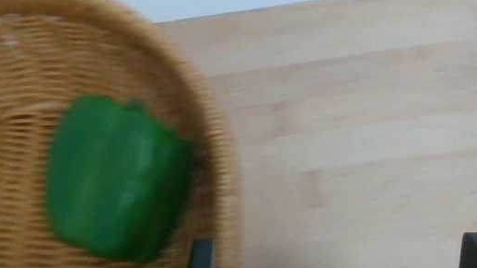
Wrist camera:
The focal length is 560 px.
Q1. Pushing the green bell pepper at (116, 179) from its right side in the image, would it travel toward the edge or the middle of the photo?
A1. The edge.

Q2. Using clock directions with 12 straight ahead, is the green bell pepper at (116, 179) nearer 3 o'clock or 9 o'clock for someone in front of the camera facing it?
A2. 3 o'clock.

